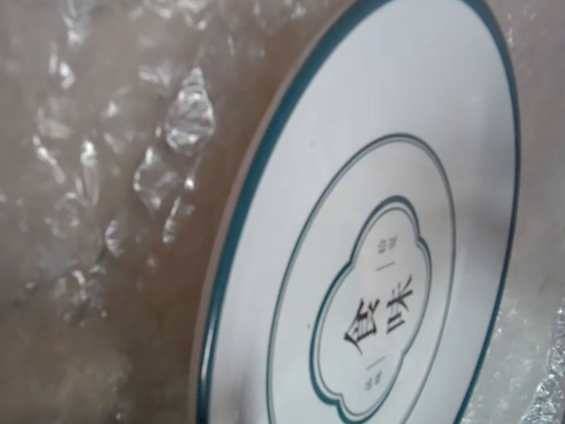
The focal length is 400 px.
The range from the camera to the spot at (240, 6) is 0.091 meters.
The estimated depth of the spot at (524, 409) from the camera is 0.329 meters.
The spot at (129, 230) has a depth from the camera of 0.079 meters.
